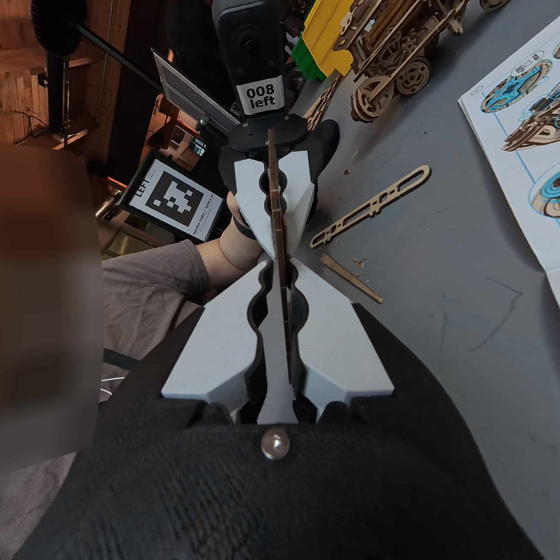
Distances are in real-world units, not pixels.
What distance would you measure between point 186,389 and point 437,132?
23.1 cm

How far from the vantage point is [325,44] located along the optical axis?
1.339ft

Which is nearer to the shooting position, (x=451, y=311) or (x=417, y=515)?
(x=417, y=515)

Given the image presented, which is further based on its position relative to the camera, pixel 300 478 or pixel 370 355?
pixel 370 355

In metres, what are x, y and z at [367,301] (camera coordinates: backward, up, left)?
(-0.165, -0.015, -0.061)

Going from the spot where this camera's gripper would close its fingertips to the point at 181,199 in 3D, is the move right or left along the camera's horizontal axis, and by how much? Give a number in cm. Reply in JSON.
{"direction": "left", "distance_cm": 35.7}

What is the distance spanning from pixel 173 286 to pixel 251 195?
0.32 metres

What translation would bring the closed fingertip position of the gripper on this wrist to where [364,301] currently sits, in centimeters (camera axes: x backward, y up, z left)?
(-1.4, -2.8, -6.2)

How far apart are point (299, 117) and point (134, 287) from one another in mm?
358

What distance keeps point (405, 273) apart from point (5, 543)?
1.297 feet

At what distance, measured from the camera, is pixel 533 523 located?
0.07m

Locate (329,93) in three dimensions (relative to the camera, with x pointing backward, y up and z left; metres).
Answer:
(-0.488, 0.387, -0.103)

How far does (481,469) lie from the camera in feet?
0.16

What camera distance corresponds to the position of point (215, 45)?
80.1 centimetres

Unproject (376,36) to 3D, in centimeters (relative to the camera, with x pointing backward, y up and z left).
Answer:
(-21.1, 21.8, -8.7)

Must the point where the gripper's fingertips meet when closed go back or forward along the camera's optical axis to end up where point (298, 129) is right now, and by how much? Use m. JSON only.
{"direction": "forward", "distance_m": 0.055}

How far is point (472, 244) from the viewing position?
0.398 ft

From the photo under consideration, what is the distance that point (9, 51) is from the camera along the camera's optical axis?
107.57 inches

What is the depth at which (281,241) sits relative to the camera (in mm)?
114

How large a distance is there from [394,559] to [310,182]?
0.596 feet

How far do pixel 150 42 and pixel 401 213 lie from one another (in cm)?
585.0

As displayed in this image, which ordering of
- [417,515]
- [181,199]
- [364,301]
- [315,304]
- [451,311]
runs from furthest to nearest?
1. [181,199]
2. [364,301]
3. [451,311]
4. [315,304]
5. [417,515]

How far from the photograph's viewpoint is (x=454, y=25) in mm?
172

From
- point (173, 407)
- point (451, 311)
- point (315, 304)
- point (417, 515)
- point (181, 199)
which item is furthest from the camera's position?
point (181, 199)

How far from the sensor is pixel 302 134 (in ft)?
0.67

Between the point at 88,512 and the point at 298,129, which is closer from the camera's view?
the point at 88,512

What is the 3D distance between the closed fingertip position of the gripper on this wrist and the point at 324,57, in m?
0.48
